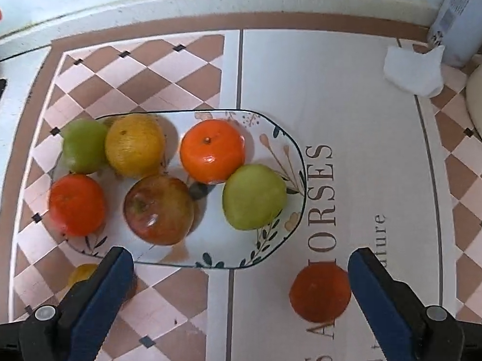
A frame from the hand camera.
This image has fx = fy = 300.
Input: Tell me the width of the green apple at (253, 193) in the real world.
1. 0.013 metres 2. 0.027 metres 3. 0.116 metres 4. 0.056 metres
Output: 4.
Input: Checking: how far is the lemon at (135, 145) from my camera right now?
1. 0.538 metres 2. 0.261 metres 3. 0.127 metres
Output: 2.
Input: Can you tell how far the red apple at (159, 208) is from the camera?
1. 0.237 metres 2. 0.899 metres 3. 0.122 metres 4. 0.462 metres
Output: 1.
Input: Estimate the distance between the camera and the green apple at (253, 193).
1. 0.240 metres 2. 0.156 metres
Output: 1.
